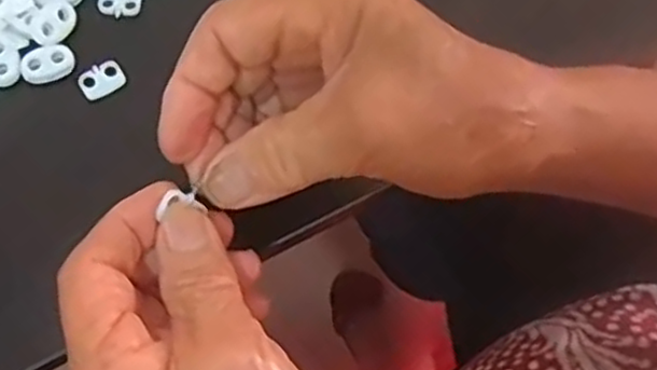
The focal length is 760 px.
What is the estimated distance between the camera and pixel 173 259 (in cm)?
23.1

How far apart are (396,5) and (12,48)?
176mm

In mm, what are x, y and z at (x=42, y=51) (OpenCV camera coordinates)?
(-122, -57, 313)

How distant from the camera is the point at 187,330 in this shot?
213mm

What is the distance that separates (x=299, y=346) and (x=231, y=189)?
2.318ft

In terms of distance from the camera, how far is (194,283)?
0.225 metres

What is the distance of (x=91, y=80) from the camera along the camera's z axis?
0.313 metres

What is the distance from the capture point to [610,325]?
1.231 ft

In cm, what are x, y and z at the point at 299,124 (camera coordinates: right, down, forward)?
(-0.9, -1.8, 23.1)

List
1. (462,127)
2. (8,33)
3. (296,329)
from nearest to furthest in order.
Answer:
(462,127) < (8,33) < (296,329)

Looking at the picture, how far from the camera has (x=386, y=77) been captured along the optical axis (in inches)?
8.74

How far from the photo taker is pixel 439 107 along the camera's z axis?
0.222 meters

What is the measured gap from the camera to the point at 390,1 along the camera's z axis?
0.227 metres

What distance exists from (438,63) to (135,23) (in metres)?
0.164

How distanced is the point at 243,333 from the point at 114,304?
3.7 centimetres

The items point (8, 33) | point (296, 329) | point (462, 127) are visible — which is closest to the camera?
point (462, 127)

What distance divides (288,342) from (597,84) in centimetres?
73.6

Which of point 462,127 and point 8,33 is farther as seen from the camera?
point 8,33

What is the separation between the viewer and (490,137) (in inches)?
8.91

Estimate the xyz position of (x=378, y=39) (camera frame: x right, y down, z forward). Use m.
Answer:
(0.014, -0.042, 0.224)

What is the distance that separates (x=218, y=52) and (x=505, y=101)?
87 mm

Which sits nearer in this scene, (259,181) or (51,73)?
(259,181)

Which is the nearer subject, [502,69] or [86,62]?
[502,69]
